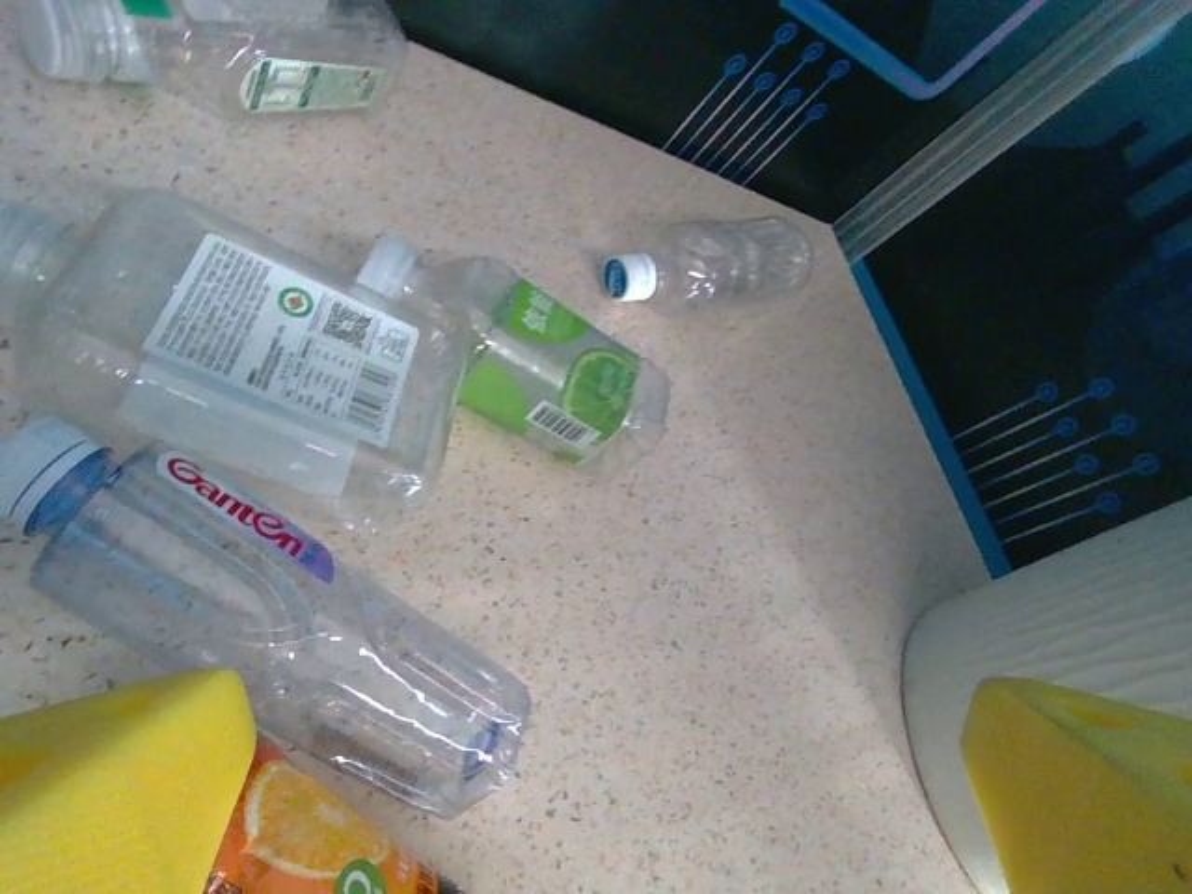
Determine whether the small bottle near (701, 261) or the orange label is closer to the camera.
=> the orange label
